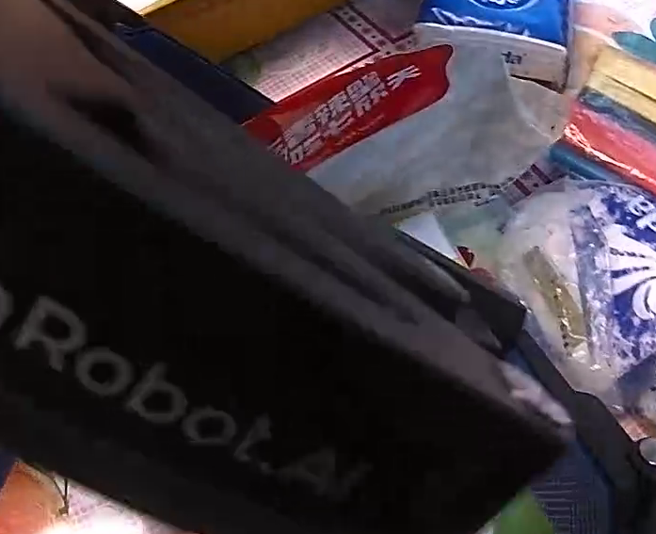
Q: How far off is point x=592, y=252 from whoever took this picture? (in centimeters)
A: 12.8 cm.
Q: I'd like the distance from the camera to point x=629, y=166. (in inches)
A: 5.6 in.
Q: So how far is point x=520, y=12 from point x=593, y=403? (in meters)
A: 0.129 m.
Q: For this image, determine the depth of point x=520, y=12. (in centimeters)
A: 16.6 cm.
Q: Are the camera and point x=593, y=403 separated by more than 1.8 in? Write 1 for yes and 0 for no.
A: 1
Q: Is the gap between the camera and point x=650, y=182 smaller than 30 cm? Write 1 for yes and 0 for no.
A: 1
